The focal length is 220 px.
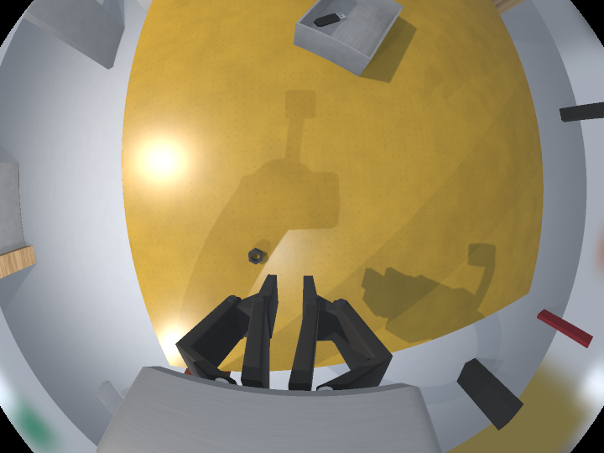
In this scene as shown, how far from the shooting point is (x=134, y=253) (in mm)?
243

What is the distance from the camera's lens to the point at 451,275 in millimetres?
292

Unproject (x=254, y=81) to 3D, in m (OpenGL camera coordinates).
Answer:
(-0.058, 0.178, -0.223)

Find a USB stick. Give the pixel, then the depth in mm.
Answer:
(329, 19), 203 mm

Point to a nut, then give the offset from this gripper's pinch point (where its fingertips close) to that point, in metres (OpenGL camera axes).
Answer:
[255, 252], offset (-0.046, 0.013, -0.108)

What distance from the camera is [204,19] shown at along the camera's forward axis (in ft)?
0.640

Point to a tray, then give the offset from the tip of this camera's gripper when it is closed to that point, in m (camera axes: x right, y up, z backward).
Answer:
[349,30], offset (0.074, 0.318, -0.074)

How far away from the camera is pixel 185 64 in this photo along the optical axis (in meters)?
0.208

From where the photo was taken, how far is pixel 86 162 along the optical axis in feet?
2.348

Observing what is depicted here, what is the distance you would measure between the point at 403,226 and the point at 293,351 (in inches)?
9.40

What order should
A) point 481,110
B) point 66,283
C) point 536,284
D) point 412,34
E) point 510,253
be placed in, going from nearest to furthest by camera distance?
point 412,34, point 481,110, point 510,253, point 66,283, point 536,284

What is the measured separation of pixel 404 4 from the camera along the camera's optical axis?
0.687 feet

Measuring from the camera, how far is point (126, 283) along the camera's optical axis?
0.839m

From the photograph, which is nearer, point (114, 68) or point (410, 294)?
point (410, 294)

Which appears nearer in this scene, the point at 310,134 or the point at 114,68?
the point at 310,134

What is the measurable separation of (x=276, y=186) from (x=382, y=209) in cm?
13.4

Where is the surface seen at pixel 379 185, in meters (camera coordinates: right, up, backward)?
(0.097, 0.051, -0.258)

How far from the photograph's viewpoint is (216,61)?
213 mm

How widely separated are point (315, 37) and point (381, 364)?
0.985ft

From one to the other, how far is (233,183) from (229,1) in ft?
0.982
